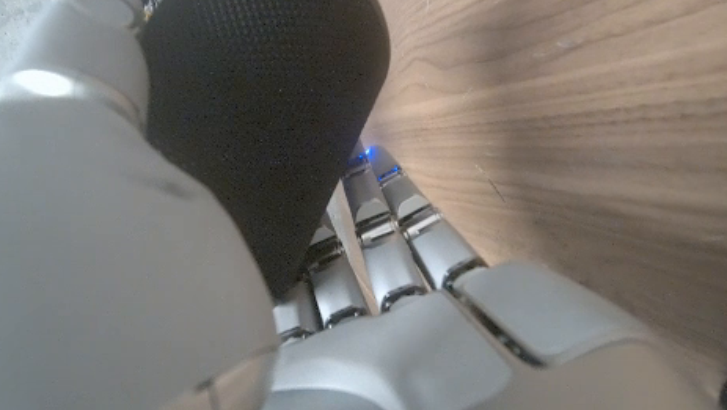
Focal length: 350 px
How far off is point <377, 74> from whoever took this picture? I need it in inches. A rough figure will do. Approximately 4 in.
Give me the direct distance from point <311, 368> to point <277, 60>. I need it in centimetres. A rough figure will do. Roughly 7 cm.
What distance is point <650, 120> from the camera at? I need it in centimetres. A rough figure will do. Estimated at 15 cm.
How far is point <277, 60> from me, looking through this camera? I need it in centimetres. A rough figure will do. Depth: 9 cm.
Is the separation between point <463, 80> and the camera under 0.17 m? no
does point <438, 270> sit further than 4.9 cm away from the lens yes
